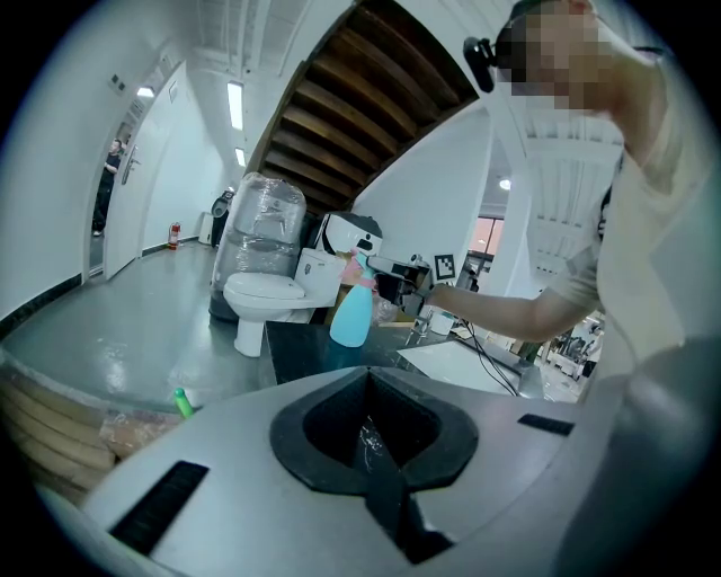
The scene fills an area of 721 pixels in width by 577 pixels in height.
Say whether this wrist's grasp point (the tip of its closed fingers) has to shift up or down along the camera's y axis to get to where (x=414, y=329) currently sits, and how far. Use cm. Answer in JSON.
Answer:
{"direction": "down", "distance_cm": 9.9}

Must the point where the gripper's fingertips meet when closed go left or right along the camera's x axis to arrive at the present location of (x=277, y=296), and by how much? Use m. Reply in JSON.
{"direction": "left", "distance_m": 0.455}

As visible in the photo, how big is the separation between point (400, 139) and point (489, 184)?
3901 millimetres

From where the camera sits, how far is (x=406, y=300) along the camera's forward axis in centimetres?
36.0

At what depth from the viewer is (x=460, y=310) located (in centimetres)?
32.7

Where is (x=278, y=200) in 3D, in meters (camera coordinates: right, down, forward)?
(-0.581, -0.602, 1.022)

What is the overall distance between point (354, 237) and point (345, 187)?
110.2cm

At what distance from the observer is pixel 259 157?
1.364 m

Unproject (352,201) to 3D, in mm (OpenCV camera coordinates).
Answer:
(-169, -1275, 2342)

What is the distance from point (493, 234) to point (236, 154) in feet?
27.996

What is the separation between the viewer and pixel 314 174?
1.726 meters

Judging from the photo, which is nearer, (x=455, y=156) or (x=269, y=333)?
(x=269, y=333)

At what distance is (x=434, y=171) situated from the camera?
1.317m

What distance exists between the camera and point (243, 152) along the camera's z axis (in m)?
2.652

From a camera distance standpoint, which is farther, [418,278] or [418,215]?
[418,215]

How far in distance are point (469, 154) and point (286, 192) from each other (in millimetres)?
1469

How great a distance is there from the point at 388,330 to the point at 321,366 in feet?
0.989

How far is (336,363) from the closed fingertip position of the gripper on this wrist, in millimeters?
188

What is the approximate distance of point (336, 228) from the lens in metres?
1.342

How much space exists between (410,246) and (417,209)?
1.184 ft

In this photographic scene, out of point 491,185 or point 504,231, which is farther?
point 491,185

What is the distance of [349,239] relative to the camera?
1.337 m

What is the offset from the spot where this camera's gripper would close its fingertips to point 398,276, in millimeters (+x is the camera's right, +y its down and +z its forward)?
(63, -76, 232)

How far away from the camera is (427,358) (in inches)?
16.40

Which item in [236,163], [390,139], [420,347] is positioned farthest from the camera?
[236,163]

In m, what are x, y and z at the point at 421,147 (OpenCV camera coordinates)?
(0.624, -1.508, 1.461)

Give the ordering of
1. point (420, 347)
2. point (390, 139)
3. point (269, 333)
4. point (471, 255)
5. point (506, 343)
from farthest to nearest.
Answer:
point (471, 255), point (390, 139), point (506, 343), point (420, 347), point (269, 333)
